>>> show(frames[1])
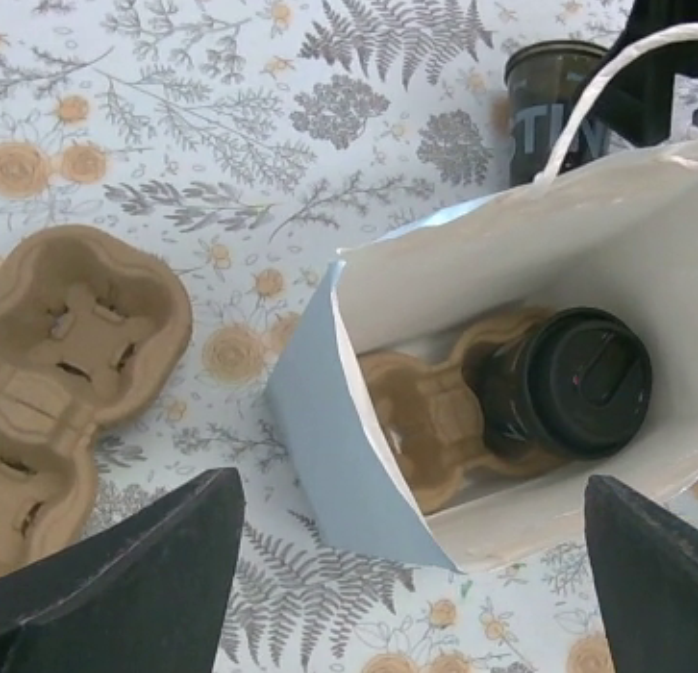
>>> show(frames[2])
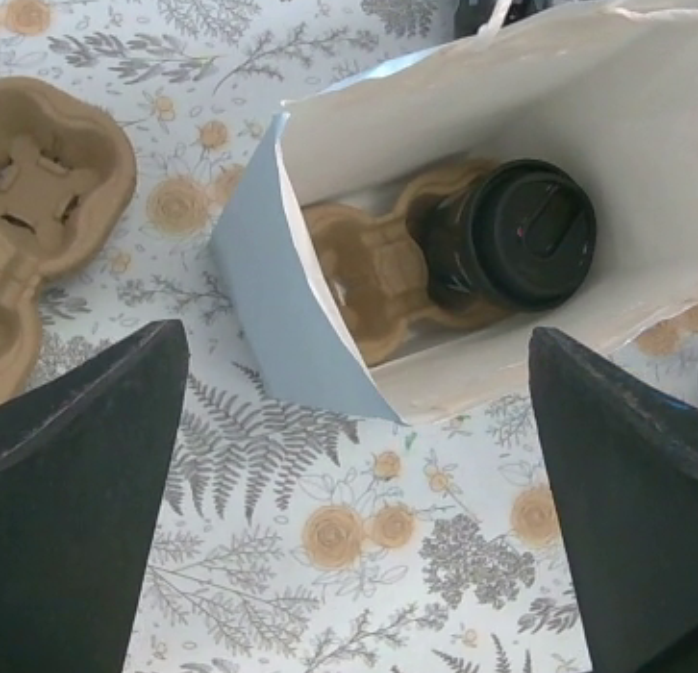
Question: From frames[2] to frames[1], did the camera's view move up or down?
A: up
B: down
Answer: A: up

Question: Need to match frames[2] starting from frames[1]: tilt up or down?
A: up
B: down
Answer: B: down

